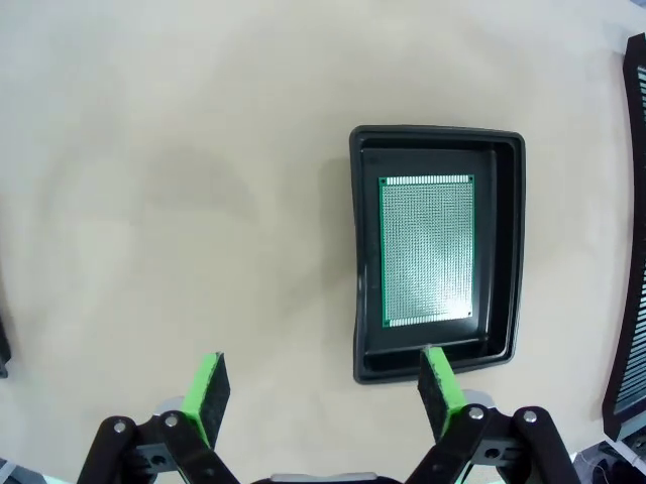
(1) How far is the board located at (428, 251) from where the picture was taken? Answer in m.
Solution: Approximately 0.283 metres.
